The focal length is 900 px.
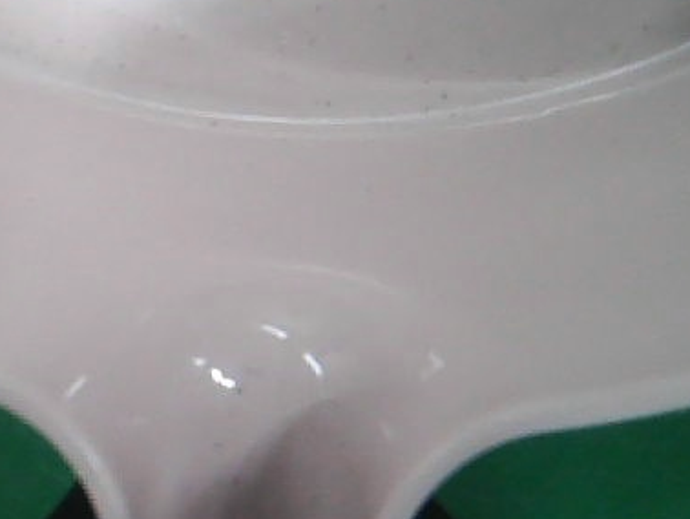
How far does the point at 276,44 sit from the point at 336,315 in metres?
0.048

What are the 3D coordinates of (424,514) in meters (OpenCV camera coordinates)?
(0.008, 0.027, 0.098)

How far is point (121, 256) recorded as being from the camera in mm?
112

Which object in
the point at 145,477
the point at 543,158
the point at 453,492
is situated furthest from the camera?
the point at 453,492

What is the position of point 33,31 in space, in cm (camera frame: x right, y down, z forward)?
(-4.7, -3.4, 13.3)

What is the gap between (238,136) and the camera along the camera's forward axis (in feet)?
0.451

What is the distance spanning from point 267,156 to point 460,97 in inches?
1.22

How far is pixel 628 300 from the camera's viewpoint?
109 millimetres

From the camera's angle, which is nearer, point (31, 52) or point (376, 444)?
point (376, 444)

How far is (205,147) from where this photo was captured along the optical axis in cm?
13.5

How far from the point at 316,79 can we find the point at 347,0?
0.042 feet

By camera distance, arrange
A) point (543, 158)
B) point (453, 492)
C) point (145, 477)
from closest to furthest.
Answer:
point (145, 477), point (543, 158), point (453, 492)

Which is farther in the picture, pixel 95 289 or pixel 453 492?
pixel 453 492

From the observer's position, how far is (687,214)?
0.371 ft

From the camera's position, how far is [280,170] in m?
0.131

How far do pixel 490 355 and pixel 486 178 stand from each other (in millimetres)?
27

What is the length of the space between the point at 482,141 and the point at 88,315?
0.203 feet

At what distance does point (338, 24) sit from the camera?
0.135 m

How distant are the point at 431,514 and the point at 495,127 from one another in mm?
61

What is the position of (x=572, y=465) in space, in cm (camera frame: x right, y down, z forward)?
(4.4, 4.1, 18.3)

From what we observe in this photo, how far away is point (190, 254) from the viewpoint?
114 mm

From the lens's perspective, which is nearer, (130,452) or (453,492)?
(130,452)

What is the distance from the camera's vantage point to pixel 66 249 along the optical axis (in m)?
0.109
